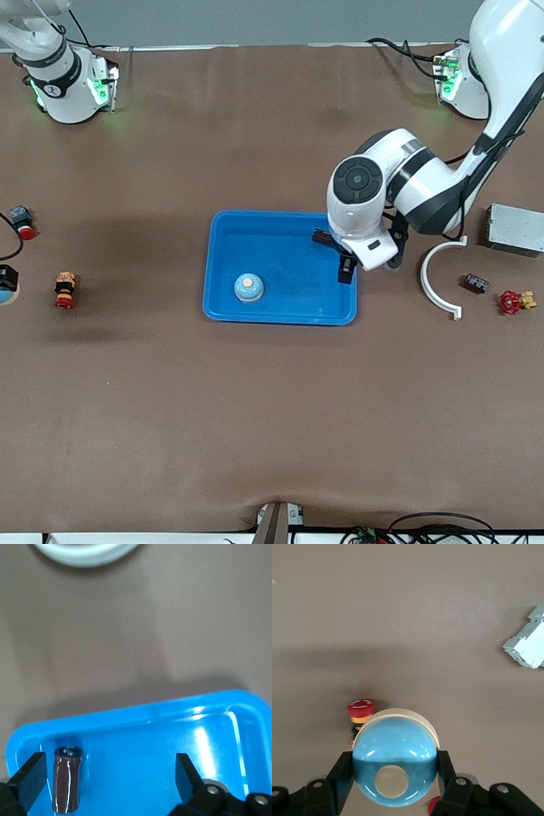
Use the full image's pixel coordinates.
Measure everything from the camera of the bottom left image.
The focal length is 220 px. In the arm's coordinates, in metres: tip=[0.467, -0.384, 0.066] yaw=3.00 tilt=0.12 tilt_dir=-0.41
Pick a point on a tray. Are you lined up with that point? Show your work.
Tray: at (213, 731)
Where the gripper would land: (123, 736)
Gap right in the picture ≈ 0.094 m
Gap up in the picture ≈ 0.006 m
Picture right, in the arm's axes = (cos(yaw), sin(yaw)) = (cos(3.00), sin(3.00)) = (-0.990, 0.141)
Picture up, in the arm's axes = (-sin(yaw), cos(yaw)) = (-0.141, -0.990)
Move = gap right × picture right + gap up × picture up = 0.094 × (-0.990, 0.141) + 0.006 × (-0.141, -0.990) = (-0.094, 0.007) m
New position = tip + move = (0.467, -0.384) + (-0.094, 0.007) = (0.373, -0.377) m
Distance to move = √((-0.094)² + 0.007²) = 0.094 m
Lined up (within 0.02 m)? 0.094 ≥ 0.02, so no
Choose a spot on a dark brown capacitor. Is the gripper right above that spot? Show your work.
Dark brown capacitor: at (67, 780)
Where the gripper would land: (123, 736)
Gap right in the picture ≈ -0.054 m
Gap up in the picture ≈ -0.038 m
Picture right, in the arm's axes = (cos(yaw), sin(yaw)) = (cos(3.00), sin(3.00)) = (-0.990, 0.141)
Picture up, in the arm's axes = (-sin(yaw), cos(yaw)) = (-0.141, -0.990)
Move = gap right × picture right + gap up × picture up = -0.054 × (-0.990, 0.141) + (-0.038) × (-0.141, -0.990) = (0.059, 0.030) m
New position = tip + move = (0.467, -0.384) + (0.059, 0.030) = (0.526, -0.354) m
Distance to move = √(0.059² + 0.030²) = 0.066 m
Lined up (within 0.02 m)? 0.066 ≥ 0.02, so no
